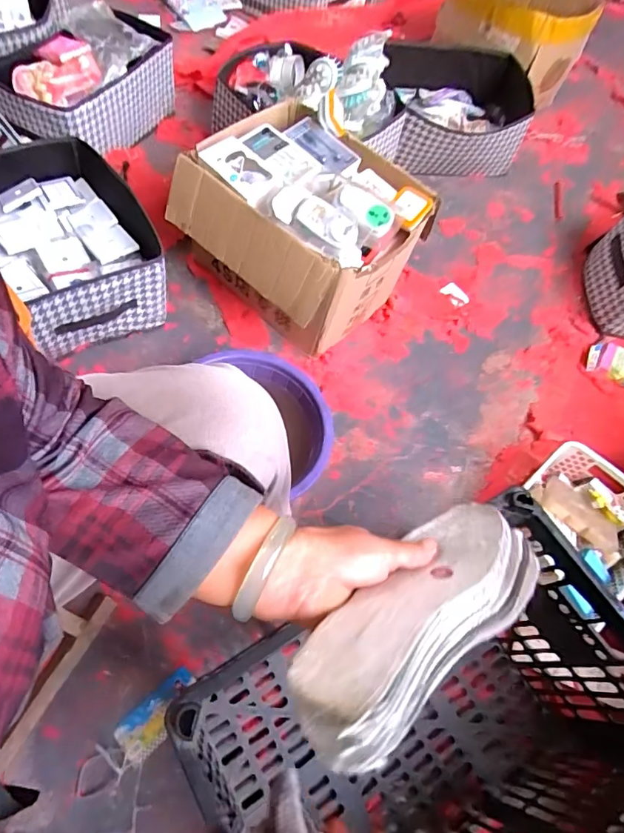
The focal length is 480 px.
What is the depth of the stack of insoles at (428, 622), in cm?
31.3
